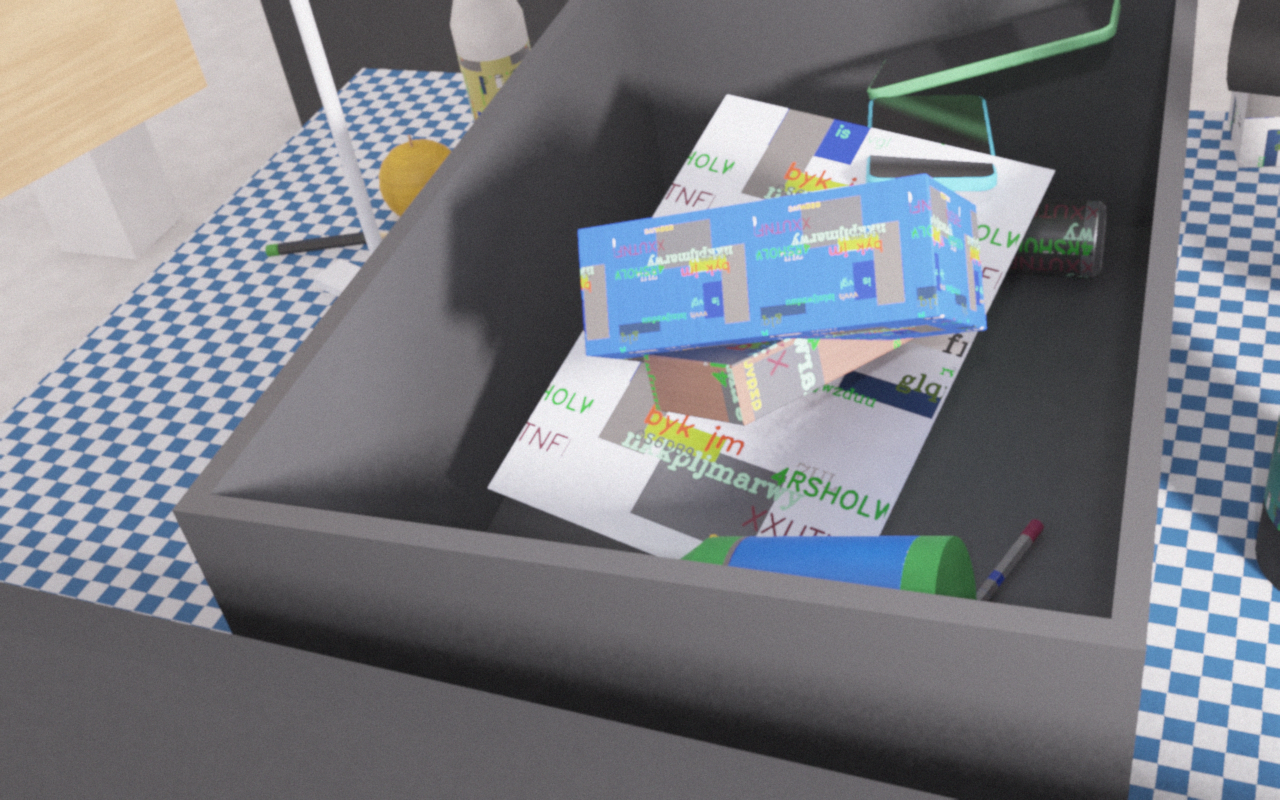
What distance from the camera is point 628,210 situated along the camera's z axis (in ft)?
3.552

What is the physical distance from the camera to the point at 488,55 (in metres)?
1.155

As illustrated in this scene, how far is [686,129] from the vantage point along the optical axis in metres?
1.114

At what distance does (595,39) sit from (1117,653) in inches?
24.83

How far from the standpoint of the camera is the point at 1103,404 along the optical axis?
905mm

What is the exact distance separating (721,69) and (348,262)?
1.100ft

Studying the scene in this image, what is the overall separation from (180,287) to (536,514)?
449mm

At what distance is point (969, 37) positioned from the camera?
96.3 centimetres

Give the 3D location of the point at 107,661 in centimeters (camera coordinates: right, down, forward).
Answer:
(-19.1, 9.4, 51.3)

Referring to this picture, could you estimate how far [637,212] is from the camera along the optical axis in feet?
3.615

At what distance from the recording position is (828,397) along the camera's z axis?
0.763 m

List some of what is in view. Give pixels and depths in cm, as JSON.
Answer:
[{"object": "pencil", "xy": [317, 244], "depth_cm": 118.5}]

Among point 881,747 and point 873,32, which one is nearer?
point 881,747

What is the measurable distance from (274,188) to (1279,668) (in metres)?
0.918

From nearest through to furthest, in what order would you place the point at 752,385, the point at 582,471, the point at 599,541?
the point at 752,385 → the point at 582,471 → the point at 599,541

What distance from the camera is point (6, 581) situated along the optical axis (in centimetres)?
93.1

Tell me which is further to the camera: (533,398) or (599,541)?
(533,398)

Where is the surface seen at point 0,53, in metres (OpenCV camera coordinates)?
(-0.359, -0.194, 0.801)
